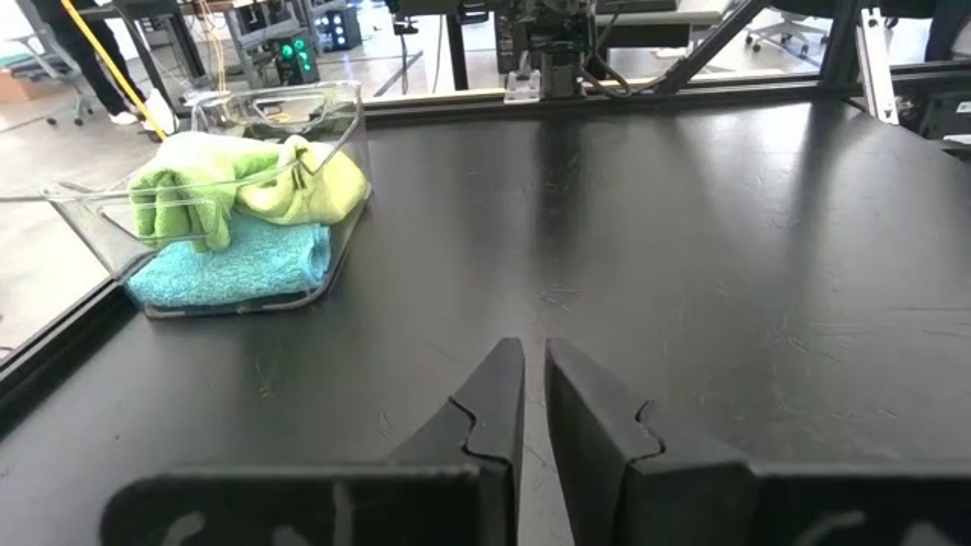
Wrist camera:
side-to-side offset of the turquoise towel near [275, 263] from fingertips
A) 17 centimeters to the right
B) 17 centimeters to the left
B)
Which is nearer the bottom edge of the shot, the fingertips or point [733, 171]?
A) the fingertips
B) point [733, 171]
A)
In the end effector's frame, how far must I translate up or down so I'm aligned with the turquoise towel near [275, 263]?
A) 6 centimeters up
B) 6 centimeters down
B)
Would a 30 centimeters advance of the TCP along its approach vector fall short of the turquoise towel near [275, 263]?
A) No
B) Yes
A)
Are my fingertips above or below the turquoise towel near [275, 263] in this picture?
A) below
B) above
A)
